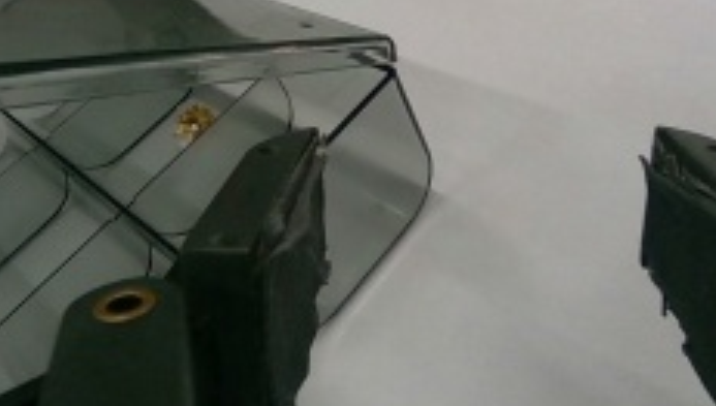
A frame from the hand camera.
**The point at (671,150) closer than the point at (543,317)? Yes or no?**
Yes.

**The point at (565,75) closer than the point at (29,249)? Yes or no?**
Yes.

**The point at (249,382) closer than the point at (534,286)? Yes or no?**
Yes.

**Find the depth of the point at (342,141). Use centimetres.**
Close to 15.1 centimeters.

**Please give distance of the point at (534,286) from the point at (249,382). Use centimetres.**
The distance is about 10.0 centimeters.

**How far is it from the point at (543,317) over to the point at (671,150) in centimetres?**
My estimate is 7.1 centimeters.

